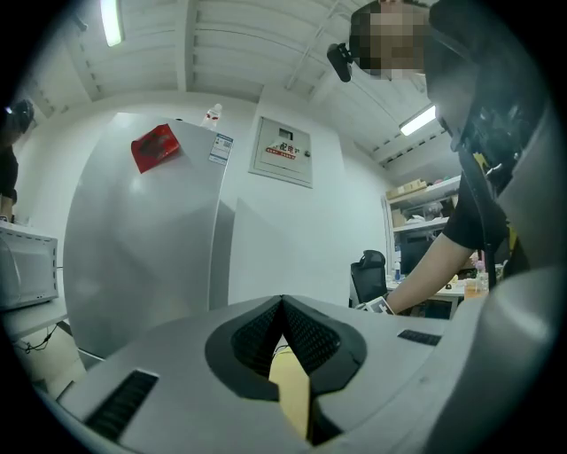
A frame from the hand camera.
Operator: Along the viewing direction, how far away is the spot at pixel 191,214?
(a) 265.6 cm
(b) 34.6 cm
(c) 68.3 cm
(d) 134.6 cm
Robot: b
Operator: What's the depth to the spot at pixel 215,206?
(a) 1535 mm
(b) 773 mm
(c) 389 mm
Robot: c
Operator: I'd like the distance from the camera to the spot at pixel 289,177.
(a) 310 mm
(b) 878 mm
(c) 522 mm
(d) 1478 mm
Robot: b
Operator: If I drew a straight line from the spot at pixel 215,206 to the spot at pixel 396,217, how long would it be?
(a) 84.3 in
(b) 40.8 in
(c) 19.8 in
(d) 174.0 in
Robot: a
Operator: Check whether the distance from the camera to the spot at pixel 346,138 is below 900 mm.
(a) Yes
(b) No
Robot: b
